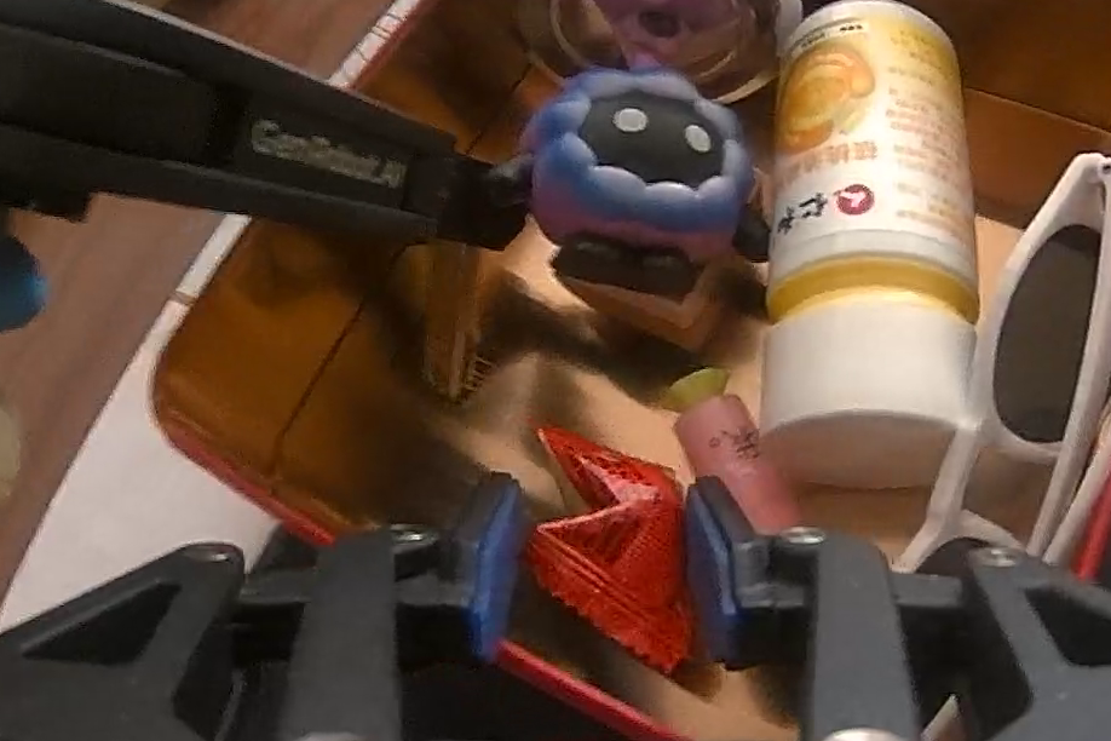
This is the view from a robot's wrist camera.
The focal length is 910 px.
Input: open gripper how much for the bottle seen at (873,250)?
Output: about 0.041 m
